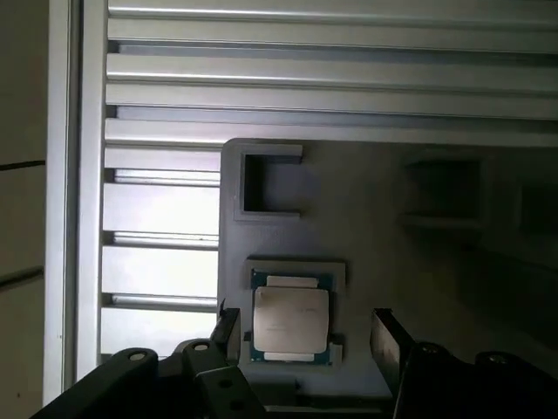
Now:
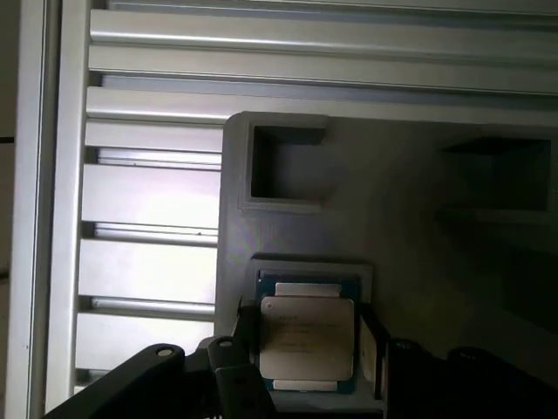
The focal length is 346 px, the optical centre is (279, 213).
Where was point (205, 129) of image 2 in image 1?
[205, 151]
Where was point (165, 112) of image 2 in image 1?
[171, 138]
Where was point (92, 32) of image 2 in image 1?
[108, 73]
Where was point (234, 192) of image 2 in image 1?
[230, 204]
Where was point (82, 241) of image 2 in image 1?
[103, 248]
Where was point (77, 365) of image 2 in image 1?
[102, 350]
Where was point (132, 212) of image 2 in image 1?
[145, 222]
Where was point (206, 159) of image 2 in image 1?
[207, 176]
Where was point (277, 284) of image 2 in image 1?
[268, 277]
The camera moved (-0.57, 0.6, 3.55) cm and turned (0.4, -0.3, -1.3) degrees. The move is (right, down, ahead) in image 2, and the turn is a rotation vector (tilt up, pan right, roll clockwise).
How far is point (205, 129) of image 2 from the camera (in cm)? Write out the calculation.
Same point in image 1: (205, 151)
Lens distortion: small
With the camera's turn undone = (205, 151) rotated by (-0.4, 0.3, 1.3) degrees = (208, 152)
Shift in y = 152 - 129 = 23 px
Pixels from centre = 152 - 213 = -61 px
Depth = (focal length * move down - pixels from centre * move ahead) / shift = (346 * 0.6 - (-61) * 3.55) / 23 = (207.6 - (-216.55)) / 23 = 424.15 / 23 = 18.4 cm
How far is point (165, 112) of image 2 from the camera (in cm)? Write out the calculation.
Same point in image 1: (171, 138)
Lens distortion: small
With the camera's turn undone = (171, 138) rotated by (-0.4, 0.3, 1.3) degrees = (175, 138)
Shift in y = 138 - 112 = 26 px
Pixels from centre = 138 - 213 = -75 px
Depth = (focal length * move down - pixels from centre * move ahead) / shift = (346 * 0.6 - (-75) * 3.55) / 26 = (207.6 - (-266.25)) / 26 = 473.85 / 26 = 18.2 cm
